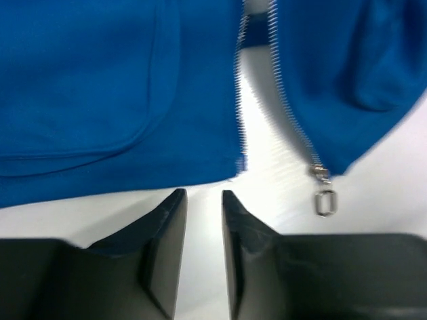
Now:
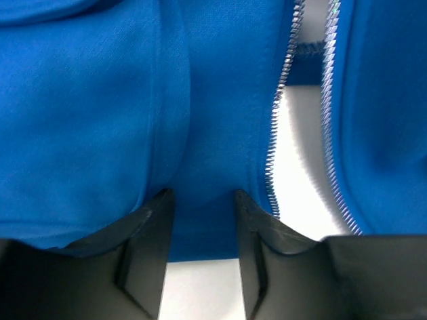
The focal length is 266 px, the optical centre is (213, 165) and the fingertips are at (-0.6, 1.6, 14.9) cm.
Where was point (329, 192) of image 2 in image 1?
[284, 123]
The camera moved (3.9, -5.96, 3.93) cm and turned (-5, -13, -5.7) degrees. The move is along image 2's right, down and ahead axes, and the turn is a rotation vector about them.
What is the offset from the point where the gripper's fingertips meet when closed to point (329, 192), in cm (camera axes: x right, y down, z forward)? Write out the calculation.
Same point in image 1: (284, 123)
Lens distortion: small
Without the rotation = (284, 123) rotated by (5, 13, 5.7) degrees = (362, 105)
Parallax in y = 105 − 192 = -87 px
Pixels from centre = 105 − 165 = -60 px
Depth = (focal length × move down − pixels from centre × move ahead) / parallax = (266 × (-5.96) − (-60) × 3.93) / (-87) = (-1585.36 − (-235.8)) / (-87) = -1349.56 / (-87) = 15.5 cm
Right of the camera = (x − centre x) × depth / focal length = (329 − 213) × 15.5 / 266 = 6.8 cm
Down from the camera = (y − centre y) × depth / focal length = (192 − 165) × 15.5 / 266 = 1.6 cm
From the fingertips = (right, down, depth) − fingertips = (6.8, 1.6, 15.5) − (-0.6, 1.6, 14.9) = (7.4, 0.0, 0.6) cm
Between the fingers? no
